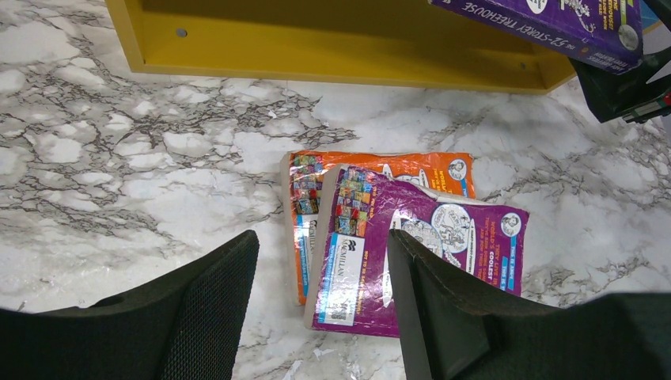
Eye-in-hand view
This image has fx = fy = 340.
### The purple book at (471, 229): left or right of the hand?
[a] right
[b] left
[a]

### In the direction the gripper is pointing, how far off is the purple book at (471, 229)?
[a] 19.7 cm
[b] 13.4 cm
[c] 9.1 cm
[c]

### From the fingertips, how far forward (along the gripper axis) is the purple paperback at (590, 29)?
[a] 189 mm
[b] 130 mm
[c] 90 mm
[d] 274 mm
[a]

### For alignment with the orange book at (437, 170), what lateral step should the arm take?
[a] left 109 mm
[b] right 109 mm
[b]

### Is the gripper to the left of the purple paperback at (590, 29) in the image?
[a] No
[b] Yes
[b]

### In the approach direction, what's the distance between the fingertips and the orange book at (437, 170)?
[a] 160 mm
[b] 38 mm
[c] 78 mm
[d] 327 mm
[a]

